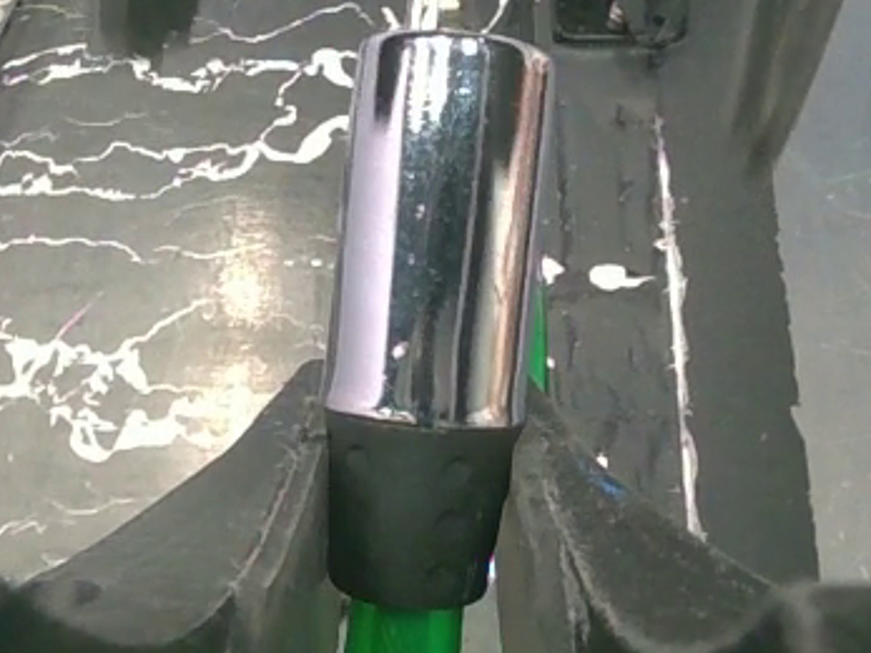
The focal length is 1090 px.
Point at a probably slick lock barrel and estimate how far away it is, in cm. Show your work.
Position in the image: (450, 101)
Edges: (406, 609), (456, 34)
Span in the image = sqrt((456 - 406)**2 + (609 - 34)**2) = 577 px
True span ~ 5.7 cm
Depth = focal length * true span / span in the image = 1090 * 5.7 / 577 = 10.8 cm
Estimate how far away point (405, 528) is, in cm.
10.6
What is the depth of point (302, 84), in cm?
56.5
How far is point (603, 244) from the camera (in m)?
0.536
